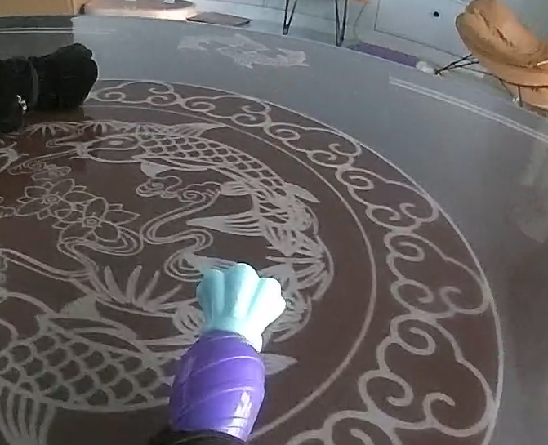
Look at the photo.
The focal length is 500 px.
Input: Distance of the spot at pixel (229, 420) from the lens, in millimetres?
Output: 94
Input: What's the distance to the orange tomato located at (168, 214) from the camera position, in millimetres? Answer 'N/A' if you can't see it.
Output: N/A
